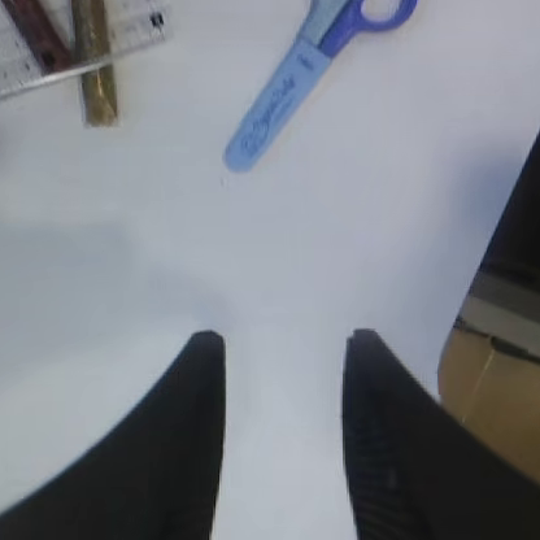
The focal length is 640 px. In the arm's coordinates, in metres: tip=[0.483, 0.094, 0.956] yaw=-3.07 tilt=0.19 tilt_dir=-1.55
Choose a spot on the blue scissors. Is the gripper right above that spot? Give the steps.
Blue scissors: at (338, 17)
Where the gripper would land: (276, 210)
Gap right in the image ≈ 0.028 m
Gap up in the image ≈ 0.090 m
Image right, in the arm's axes = (cos(yaw), sin(yaw)) = (cos(-3.07), sin(-3.07)) = (-0.997, -0.072)
Image up, in the arm's axes = (-sin(yaw), cos(yaw)) = (0.072, -0.997)
Move = gap right × image right + gap up × image up = 0.028 × (-0.997, -0.072) + 0.090 × (0.072, -0.997) = (-0.021, -0.092) m
Goal = tip + move = (0.483, 0.094) + (-0.021, -0.092) = (0.462, 0.002) m
Distance to move = √((-0.021)² + (-0.092)²) = 0.094 m
Lined up (within 0.02 m)? 0.094 ≥ 0.02, so no
